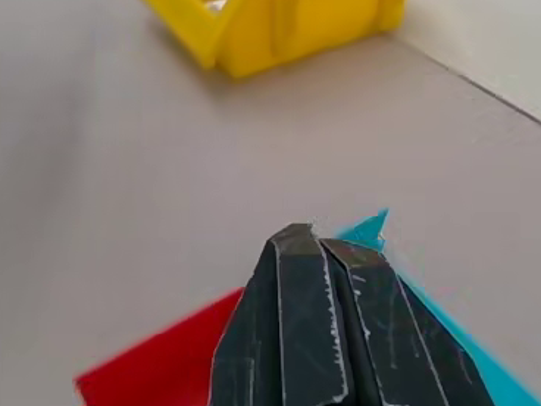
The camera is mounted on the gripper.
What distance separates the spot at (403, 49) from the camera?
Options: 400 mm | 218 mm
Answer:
400 mm
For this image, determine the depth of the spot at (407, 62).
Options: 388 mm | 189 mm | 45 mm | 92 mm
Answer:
388 mm
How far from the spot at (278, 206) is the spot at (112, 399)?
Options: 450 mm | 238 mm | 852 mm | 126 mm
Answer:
126 mm
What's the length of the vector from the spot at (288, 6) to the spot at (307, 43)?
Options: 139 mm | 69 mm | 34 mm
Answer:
34 mm
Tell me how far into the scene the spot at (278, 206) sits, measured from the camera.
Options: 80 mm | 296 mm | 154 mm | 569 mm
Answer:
296 mm
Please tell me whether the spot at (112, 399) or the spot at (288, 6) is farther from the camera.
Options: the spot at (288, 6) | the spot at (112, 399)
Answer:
the spot at (288, 6)
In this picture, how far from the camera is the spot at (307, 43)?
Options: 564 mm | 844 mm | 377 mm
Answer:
377 mm
